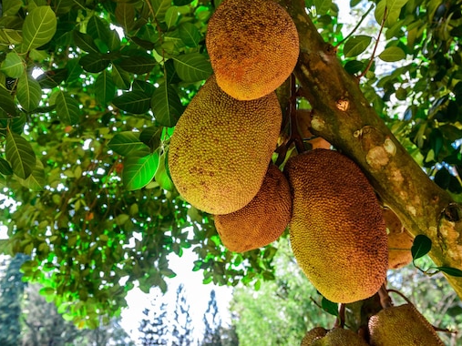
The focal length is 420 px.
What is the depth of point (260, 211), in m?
0.918
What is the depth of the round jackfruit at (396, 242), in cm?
119.3
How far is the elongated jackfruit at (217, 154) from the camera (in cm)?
81.1
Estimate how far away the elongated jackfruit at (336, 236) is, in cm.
86.9
